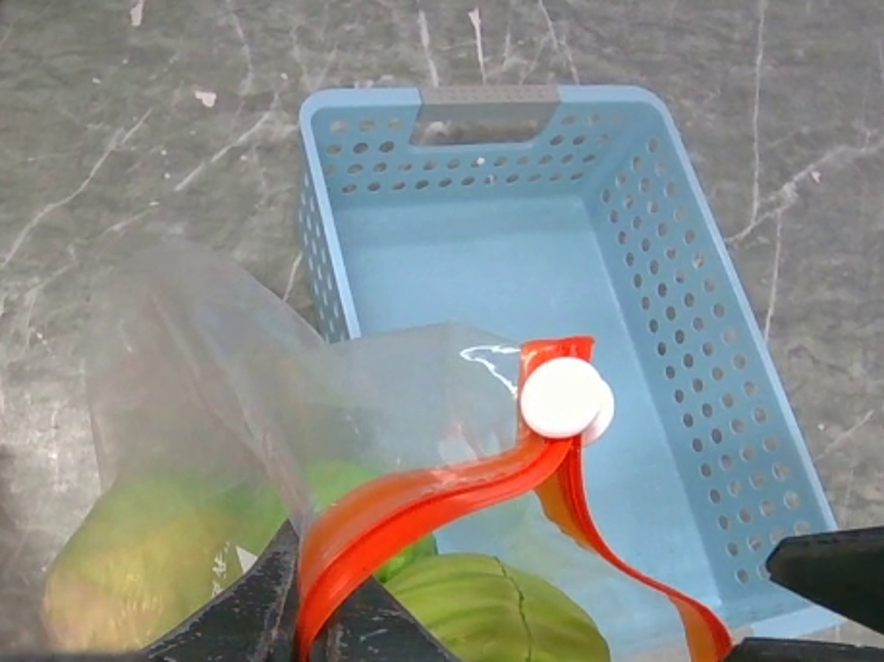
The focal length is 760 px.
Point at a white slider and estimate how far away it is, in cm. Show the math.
Location: (568, 402)
Opposite edges: (559, 437), (576, 358)
Span in pixels = sqrt((576 - 559)^2 + (437 - 358)^2) = 81 px
Physical span ≈ 1.5 cm
Depth = focal length * physical span / span in pixels = 760 * 1.5 / 81 = 14.1 cm
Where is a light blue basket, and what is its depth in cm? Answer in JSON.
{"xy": [576, 228], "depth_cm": 47.7}
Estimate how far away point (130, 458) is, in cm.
36.1
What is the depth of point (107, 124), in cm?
42.8
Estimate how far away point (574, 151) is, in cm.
44.0
